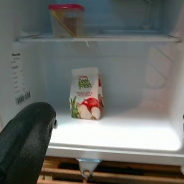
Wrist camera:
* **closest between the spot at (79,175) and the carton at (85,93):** the spot at (79,175)
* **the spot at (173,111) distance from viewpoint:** 0.411 metres
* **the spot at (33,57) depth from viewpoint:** 0.493 metres
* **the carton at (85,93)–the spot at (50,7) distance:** 0.192 metres
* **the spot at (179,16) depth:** 0.374 metres
